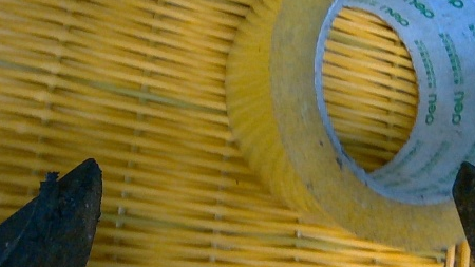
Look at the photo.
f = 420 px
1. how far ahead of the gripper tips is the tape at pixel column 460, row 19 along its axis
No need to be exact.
approx. 7 cm
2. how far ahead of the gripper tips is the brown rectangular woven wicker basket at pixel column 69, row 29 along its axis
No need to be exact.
approx. 6 cm
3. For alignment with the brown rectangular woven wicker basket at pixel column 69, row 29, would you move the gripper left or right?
left
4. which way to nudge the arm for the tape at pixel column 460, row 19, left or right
right
